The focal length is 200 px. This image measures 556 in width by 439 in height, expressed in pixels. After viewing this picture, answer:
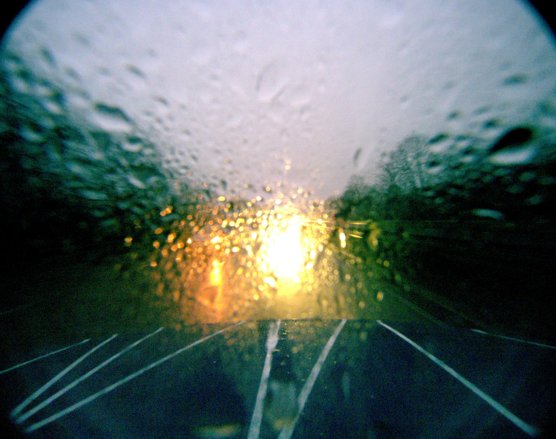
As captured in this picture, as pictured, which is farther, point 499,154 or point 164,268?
point 499,154

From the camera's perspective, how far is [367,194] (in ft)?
198

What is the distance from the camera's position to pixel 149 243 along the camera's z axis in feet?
58.6

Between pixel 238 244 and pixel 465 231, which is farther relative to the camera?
pixel 238 244

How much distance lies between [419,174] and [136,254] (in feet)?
130

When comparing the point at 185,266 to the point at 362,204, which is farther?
the point at 362,204

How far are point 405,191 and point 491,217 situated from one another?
62.3 ft

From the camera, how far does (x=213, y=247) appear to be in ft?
32.5

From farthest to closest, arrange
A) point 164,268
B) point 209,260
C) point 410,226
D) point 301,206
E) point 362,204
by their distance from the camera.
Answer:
point 301,206, point 362,204, point 209,260, point 164,268, point 410,226

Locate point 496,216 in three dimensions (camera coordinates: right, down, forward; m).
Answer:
(21.10, -0.54, 18.99)

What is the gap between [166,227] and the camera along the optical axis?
1047 inches

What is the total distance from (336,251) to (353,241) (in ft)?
8.17

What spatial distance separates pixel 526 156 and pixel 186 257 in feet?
83.3

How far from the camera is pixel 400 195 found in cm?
4186

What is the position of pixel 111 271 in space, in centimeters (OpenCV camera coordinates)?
(-650, 192, 755)

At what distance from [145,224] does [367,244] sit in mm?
21308

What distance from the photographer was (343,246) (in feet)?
33.8

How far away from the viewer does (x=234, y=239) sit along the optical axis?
13.3 meters

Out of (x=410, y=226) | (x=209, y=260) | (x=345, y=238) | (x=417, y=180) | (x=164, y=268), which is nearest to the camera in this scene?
(x=410, y=226)

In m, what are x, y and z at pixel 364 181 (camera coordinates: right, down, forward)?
(26.44, -12.55, 60.79)

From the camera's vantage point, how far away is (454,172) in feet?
80.8

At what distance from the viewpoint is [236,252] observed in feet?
35.0

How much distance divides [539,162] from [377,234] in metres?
17.4
